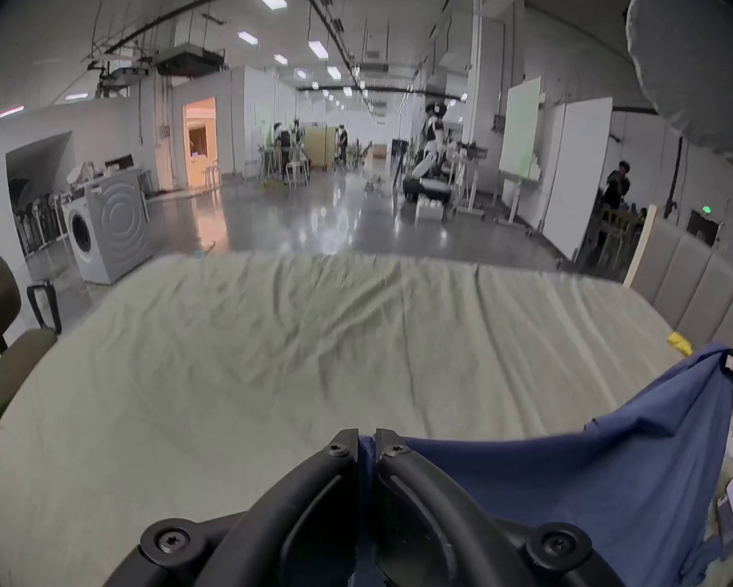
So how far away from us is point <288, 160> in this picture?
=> The depth is 536 centimetres.
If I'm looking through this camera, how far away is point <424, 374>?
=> Looks like 42 centimetres.
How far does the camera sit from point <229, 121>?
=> I'd say 521 centimetres.
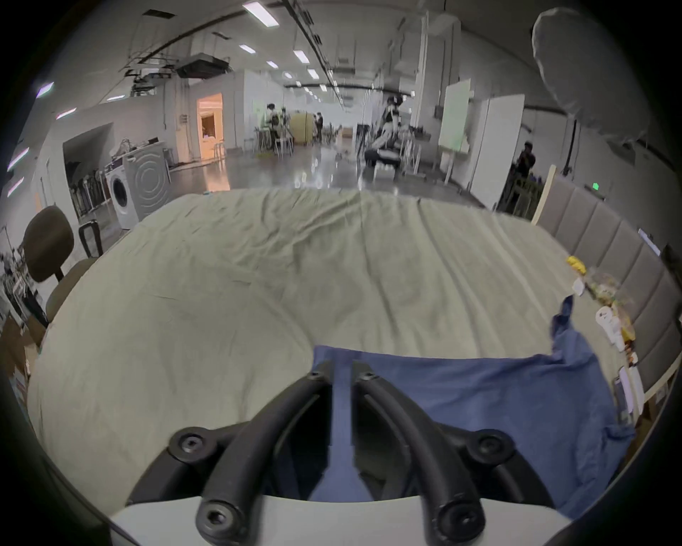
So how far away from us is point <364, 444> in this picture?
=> The depth is 7 centimetres.
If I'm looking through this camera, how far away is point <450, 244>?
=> Looks like 48 centimetres.
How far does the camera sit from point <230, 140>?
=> I'd say 495 centimetres.
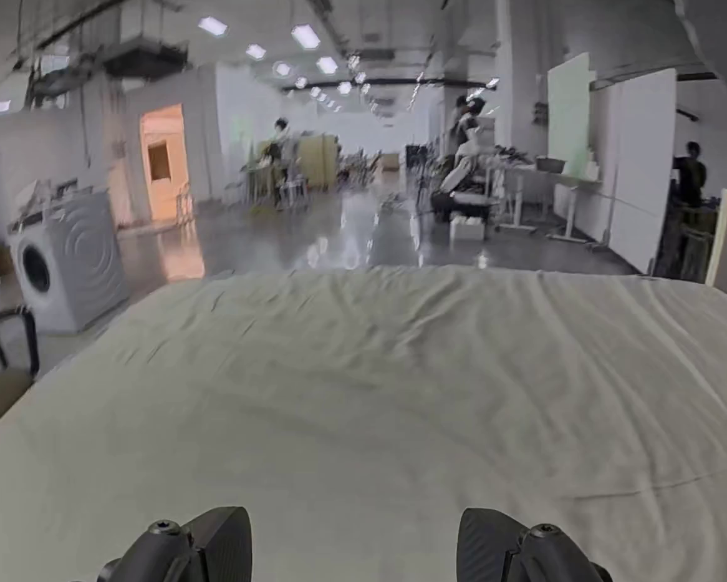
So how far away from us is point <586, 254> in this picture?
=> The depth is 317 centimetres.
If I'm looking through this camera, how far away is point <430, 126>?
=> Looks like 652 centimetres.
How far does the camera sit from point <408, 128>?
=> I'd say 664 centimetres.
